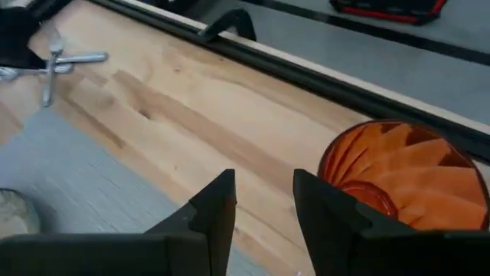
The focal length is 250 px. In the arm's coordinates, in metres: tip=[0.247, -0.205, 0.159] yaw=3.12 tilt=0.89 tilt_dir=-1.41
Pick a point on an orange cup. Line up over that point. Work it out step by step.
Orange cup: pixel (398, 172)
Going straight down, the gripper lands at: (288, 236)
Gap right in the picture: about 0.098 m
Gap up in the picture: about 0.041 m
Picture right, in the arm's axes = (cos(yaw), sin(yaw)) = (cos(3.12), sin(3.12)) = (-1.000, 0.022)
Picture up, in the arm's axes = (-sin(yaw), cos(yaw)) = (-0.022, -1.000)
Move = gap right * picture right + gap up * picture up = 0.098 * (-1.000, 0.022) + 0.041 * (-0.022, -1.000) = (-0.099, -0.039) m
Goal = tip + move = (0.247, -0.205) + (-0.099, -0.039) = (0.148, -0.244) m
Length of the move = sqrt((-0.099)^2 + (-0.039)^2) = 0.106 m
Lined up already (within 0.02 m)? 0.106 >= 0.02, so no
